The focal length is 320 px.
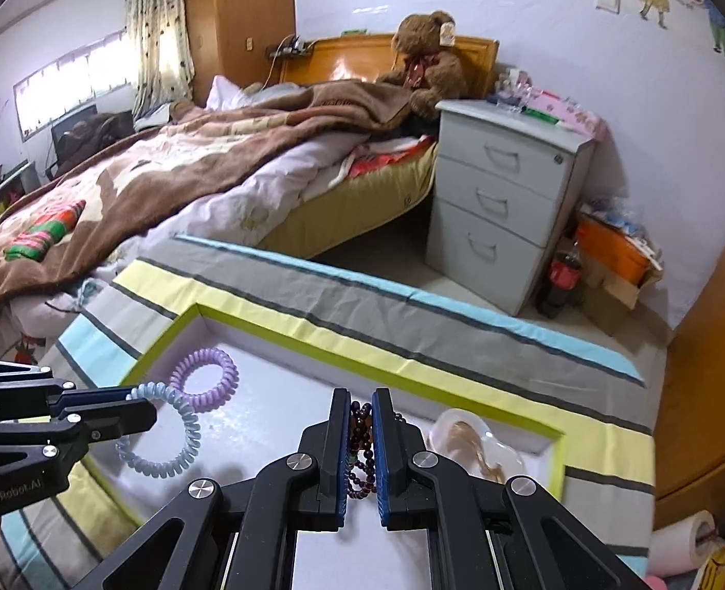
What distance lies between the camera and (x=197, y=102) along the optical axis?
1915 millimetres

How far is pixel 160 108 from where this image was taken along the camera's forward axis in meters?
1.751

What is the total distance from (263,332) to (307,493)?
0.512 ft

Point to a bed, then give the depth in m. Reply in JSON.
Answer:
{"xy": [155, 170], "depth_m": 0.702}

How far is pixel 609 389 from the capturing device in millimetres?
199

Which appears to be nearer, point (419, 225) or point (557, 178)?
point (557, 178)

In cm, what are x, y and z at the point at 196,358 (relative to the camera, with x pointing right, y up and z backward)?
(-12.8, -4.7, -21.7)

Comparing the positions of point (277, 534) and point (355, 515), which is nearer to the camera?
point (277, 534)

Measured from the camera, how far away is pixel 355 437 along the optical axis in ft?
0.370

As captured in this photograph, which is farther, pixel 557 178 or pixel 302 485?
pixel 557 178

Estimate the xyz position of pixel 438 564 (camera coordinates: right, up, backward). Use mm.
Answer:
(17, -57, -48)

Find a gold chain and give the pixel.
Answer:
(473,453)

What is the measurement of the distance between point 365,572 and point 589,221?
108.0cm

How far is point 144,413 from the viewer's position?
0.415ft

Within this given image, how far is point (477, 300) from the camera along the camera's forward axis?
3.283 feet

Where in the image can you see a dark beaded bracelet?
[360,458]

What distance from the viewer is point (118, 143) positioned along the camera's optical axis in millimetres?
1207

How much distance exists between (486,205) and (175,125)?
158.9cm

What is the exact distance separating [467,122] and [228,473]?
0.887m

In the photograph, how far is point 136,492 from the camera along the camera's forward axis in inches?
5.46
